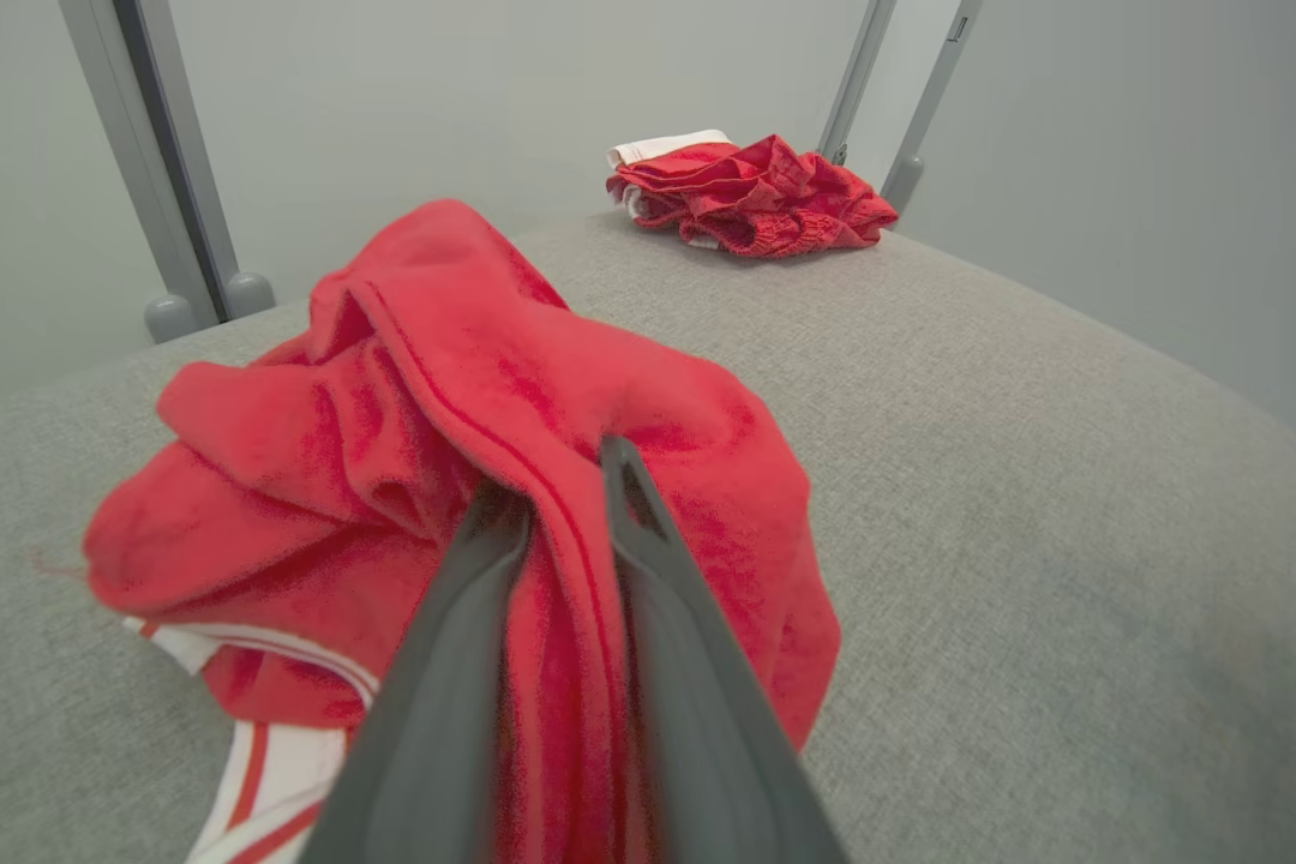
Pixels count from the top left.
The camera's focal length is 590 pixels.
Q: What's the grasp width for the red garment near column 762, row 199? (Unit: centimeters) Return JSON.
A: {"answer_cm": 6.1}
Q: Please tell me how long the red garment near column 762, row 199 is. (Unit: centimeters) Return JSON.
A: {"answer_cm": 14.4}
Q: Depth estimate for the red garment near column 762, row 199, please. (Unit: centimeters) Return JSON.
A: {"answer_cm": 33.4}
